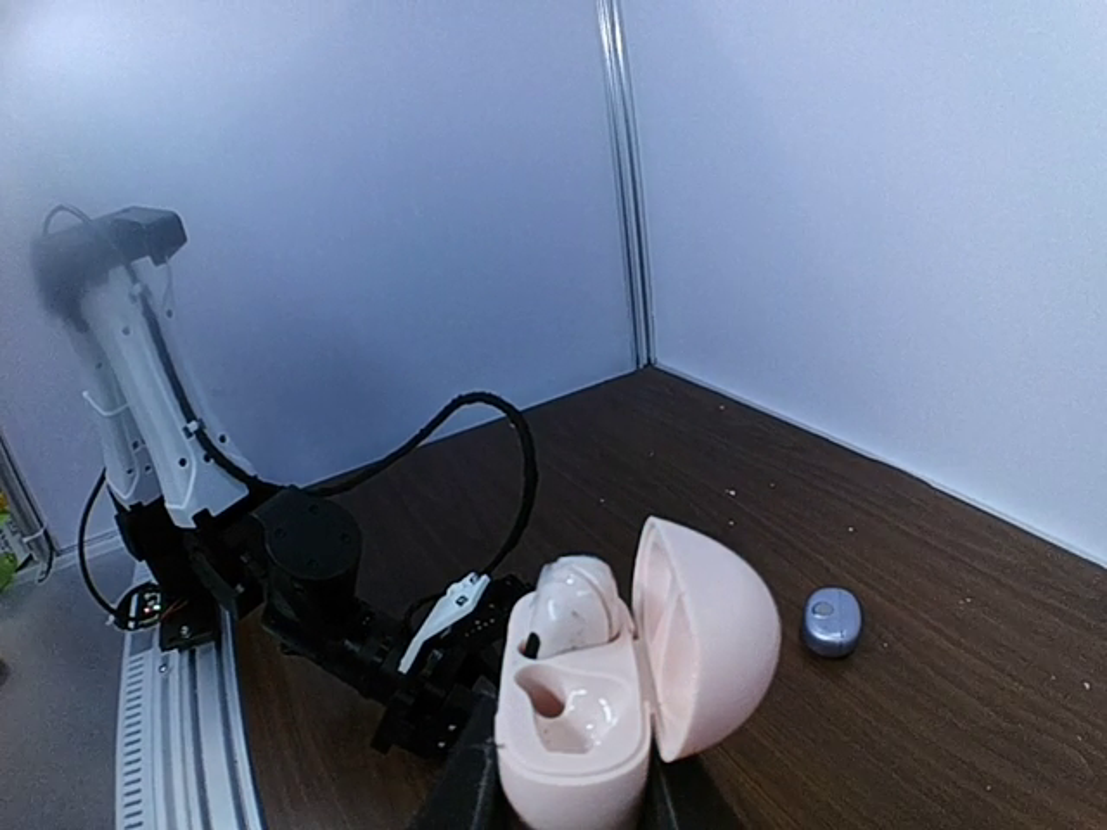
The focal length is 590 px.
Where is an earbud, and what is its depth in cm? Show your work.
Location: (575, 612)
Edges: (533, 606), (618, 606)
Size in pixels = 618 - 533 = 85 px
Real size ≈ 1.3 cm
Depth = focal length × real size / size in pixels = 590 × 1.3 / 85 = 9.0 cm
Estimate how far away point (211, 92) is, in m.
0.561
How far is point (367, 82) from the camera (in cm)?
66.1
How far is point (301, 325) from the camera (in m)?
0.724
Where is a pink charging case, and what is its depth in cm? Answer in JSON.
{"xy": [685, 670], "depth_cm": 7.1}
